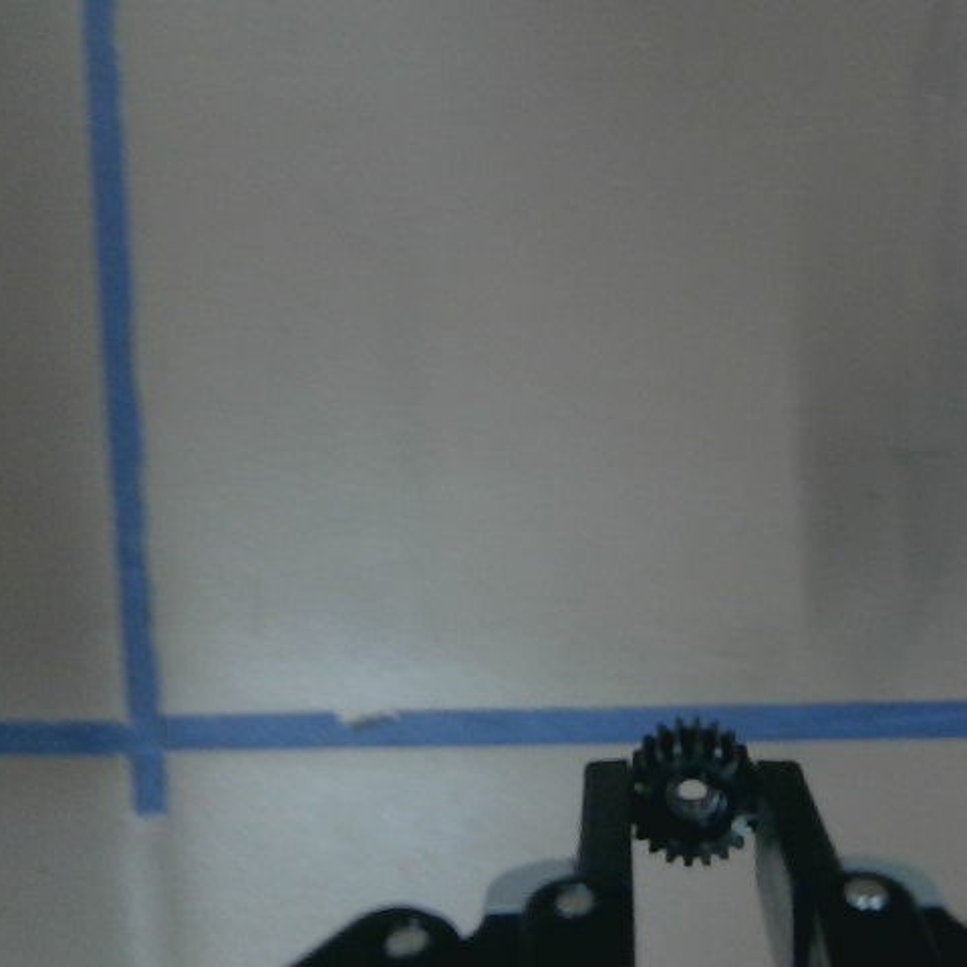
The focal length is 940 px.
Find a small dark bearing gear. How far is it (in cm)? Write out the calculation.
Pixel: (692, 774)
Edges: (694, 722), (694, 861)
Span in pixels = 861 - 722 = 139 px
Real span: about 2.2 cm
Distance = focal length * real span / span in pixels = 940 * 2.2 / 139 = 14.9 cm
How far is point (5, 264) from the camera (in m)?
0.256
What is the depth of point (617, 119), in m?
0.245
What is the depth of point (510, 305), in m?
0.248
